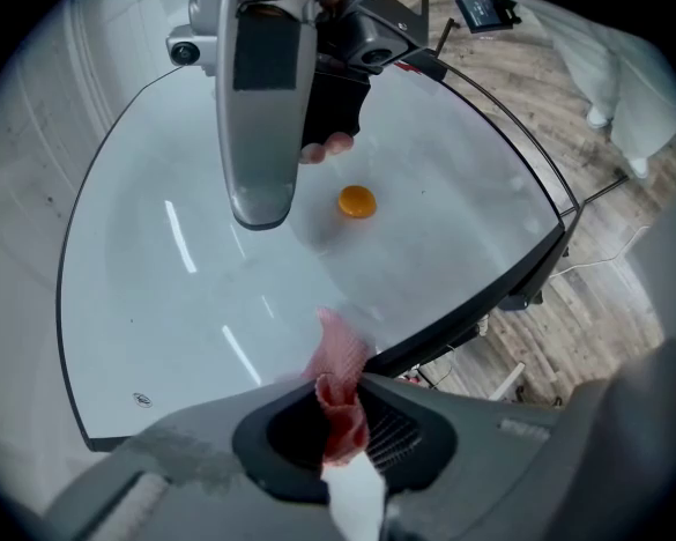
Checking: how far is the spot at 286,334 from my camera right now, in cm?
12.2

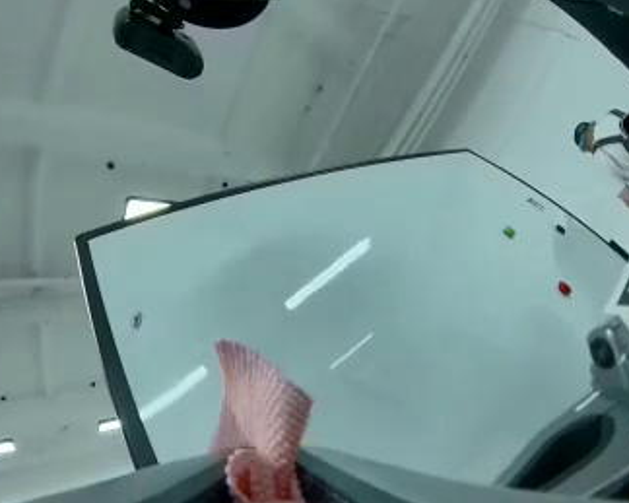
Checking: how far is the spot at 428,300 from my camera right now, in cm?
40.4

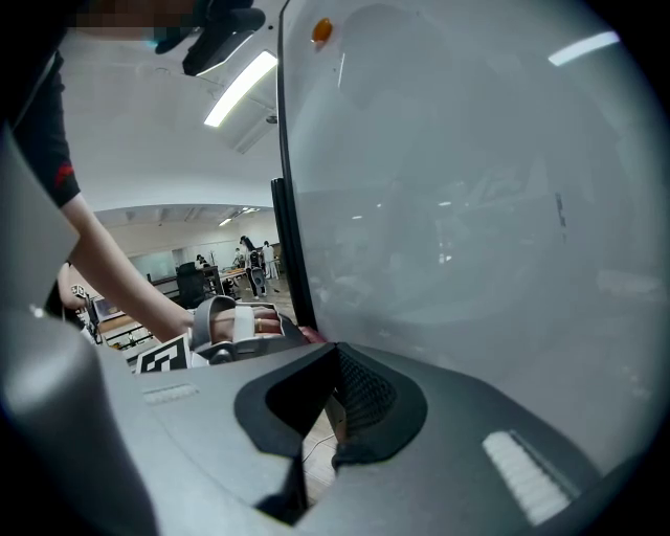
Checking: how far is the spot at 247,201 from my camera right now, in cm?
311.7

